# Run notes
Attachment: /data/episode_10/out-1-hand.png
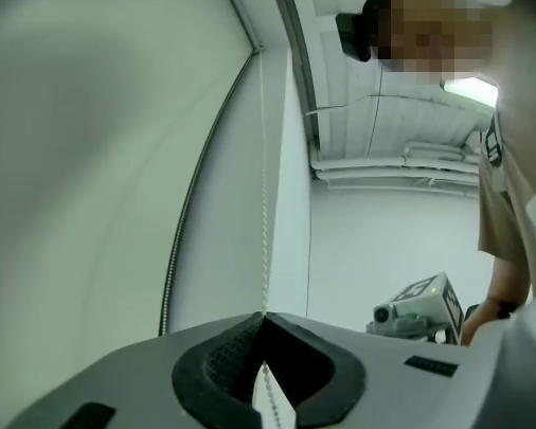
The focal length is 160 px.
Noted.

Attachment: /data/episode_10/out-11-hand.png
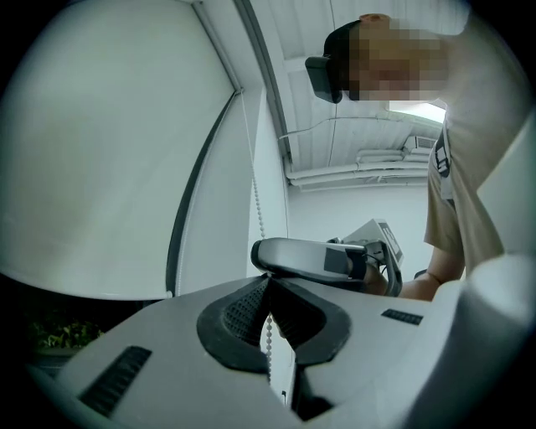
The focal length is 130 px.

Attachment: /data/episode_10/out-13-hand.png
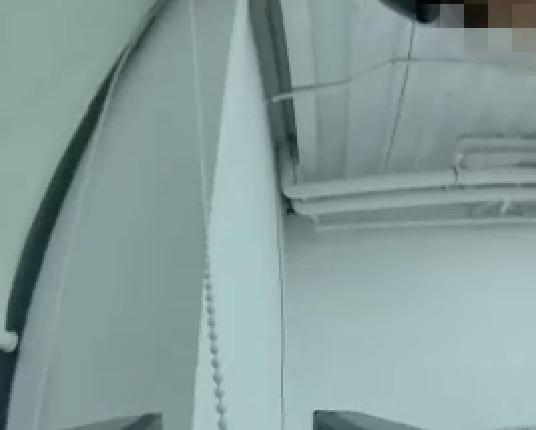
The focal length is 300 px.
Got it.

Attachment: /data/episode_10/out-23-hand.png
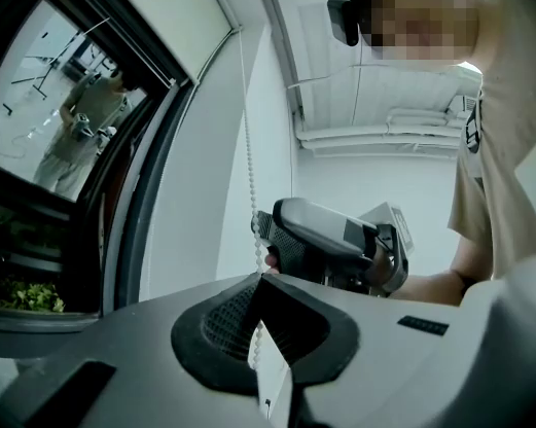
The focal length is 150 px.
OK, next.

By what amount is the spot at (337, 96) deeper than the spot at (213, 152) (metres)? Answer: 1.07 meters
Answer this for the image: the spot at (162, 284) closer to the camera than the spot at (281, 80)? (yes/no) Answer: Yes
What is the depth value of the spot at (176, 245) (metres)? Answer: 0.30 meters
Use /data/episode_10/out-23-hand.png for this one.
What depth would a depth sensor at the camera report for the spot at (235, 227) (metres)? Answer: 0.32 meters
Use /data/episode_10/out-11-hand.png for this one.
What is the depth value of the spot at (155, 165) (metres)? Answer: 0.25 meters
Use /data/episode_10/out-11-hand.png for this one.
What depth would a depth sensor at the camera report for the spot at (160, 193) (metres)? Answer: 0.27 meters
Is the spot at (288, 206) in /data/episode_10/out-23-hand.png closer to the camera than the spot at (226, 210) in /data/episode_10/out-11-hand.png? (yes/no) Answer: Yes
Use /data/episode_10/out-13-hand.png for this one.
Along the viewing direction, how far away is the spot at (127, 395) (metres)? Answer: 0.22 meters
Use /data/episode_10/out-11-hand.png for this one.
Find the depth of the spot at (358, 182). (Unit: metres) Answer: 1.92 meters
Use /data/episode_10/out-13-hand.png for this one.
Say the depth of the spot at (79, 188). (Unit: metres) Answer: 0.40 meters
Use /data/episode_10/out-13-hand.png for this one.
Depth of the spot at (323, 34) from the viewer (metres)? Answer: 1.46 meters
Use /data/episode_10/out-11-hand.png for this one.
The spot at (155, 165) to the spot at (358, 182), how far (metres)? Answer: 2.54 meters
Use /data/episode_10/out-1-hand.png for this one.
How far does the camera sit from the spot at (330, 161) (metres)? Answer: 1.69 meters
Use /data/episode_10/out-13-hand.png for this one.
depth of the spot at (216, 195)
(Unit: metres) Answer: 0.36 meters
